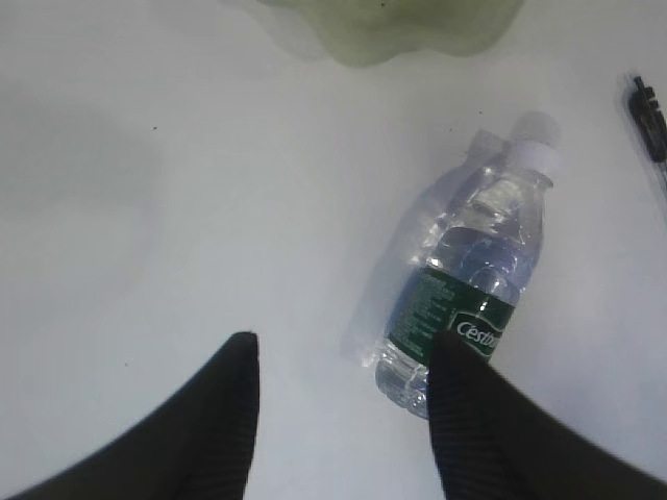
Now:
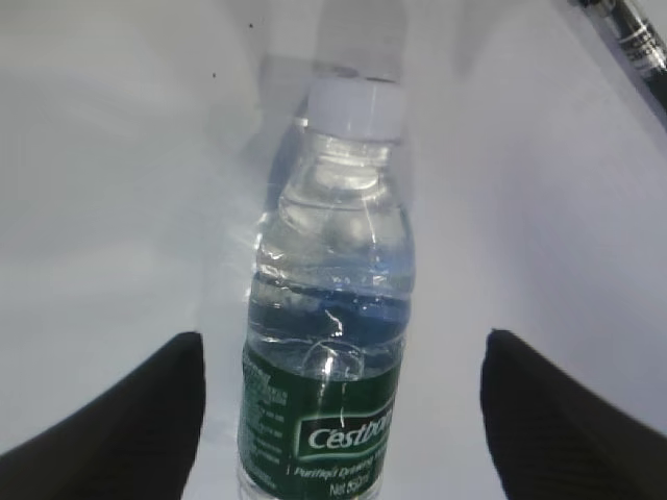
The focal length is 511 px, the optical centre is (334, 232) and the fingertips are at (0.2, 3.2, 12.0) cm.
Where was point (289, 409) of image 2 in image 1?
[451, 304]
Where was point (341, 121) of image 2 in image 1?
[532, 160]
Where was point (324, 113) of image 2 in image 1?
[522, 155]
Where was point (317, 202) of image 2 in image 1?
[502, 198]
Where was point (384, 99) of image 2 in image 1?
[555, 158]
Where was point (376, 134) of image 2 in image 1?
[547, 174]
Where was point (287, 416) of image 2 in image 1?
[448, 308]
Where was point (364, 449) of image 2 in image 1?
[482, 350]
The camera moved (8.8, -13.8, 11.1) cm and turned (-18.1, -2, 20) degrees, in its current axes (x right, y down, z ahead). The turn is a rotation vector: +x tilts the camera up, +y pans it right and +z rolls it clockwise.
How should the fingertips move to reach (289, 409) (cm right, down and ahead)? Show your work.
Match in image 1: (451, 304)
Lens distortion: small
Without the rotation = (451, 304) rotated by (18.1, 2, -20) degrees = (462, 95)
Parallax in y = 95 − 409 = -314 px
Pixels from centre = 95 − 232 = -137 px
Depth = (focal length × move down − pixels from centre × move ahead) ÷ parallax = (511 × (-13.8) − (-137) × 11.1) ÷ (-314) = (-7051.8 − (-1520.7)) ÷ (-314) = -5531.1 ÷ (-314) = 17.6 cm
Right of the camera = (x − centre x) × depth ÷ focal length = (289 − 334) × 17.6 ÷ 511 = -1.5 cm
Down from the camera = (y − centre y) × depth ÷ focal length = (409 − 232) × 17.6 ÷ 511 = 6.1 cm
Offset = (right, down, depth) − fingertips = (-1.5, 6.1, 17.6) − (0.2, 3.2, 12.0) = (-1.7, 2.9, 5.6) cm
Between the fingers? no
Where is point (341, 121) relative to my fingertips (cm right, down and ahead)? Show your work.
Match in image 1: (532, 160)
Lens distortion: small
Without the rotation = (532, 160) rotated by (18.1, 2, -20) degrees = (507, -98)
Parallax in y = -98 − 121 = -219 px
Pixels from centre = -98 − 232 = -330 px
Depth = (focal length × move down − pixels from centre × move ahead) ÷ parallax = (511 × (-13.8) − (-330) × 11.1) ÷ (-219) = (-7051.8 − (-3663)) ÷ (-219) = -3388.8 ÷ (-219) = 15.5 cm
Right of the camera = (x − centre x) × depth ÷ focal length = (341 − 334) × 15.5 ÷ 511 = 0.2 cm
Down from the camera = (y − centre y) × depth ÷ focal length = (121 − 232) × 15.5 ÷ 511 = -3.4 cm
Offset = (right, down, depth) − fingertips = (0.2, -3.4, 15.5) − (0.2, 3.2, 12.0) = (0.0, -6.6, 3.5) cm
Between the fingers? no
